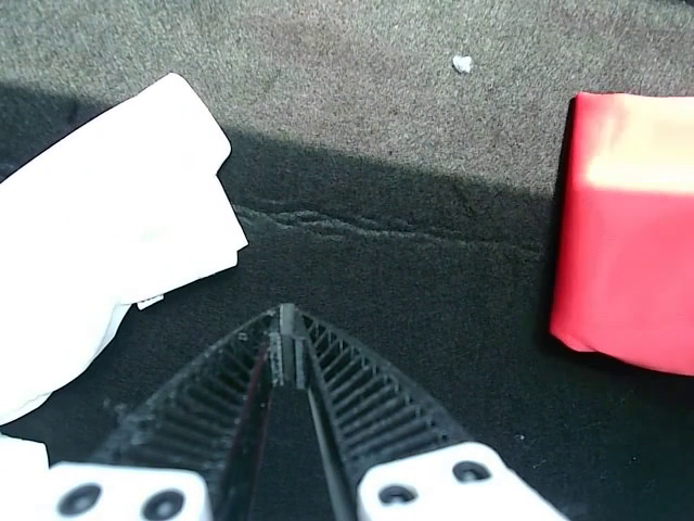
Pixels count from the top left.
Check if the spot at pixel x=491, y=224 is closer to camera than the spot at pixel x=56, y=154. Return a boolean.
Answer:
False
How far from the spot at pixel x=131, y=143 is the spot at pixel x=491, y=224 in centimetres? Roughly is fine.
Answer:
19 centimeters.
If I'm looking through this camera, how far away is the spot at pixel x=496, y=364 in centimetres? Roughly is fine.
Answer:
28 centimeters.
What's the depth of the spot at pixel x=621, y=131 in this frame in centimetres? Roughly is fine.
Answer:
25 centimeters.
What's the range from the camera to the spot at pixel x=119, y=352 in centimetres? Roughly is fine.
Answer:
27 centimeters.
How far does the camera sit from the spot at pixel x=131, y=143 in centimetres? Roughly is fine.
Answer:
23 centimeters.
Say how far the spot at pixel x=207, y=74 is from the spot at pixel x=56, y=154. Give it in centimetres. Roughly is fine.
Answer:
8 centimeters.
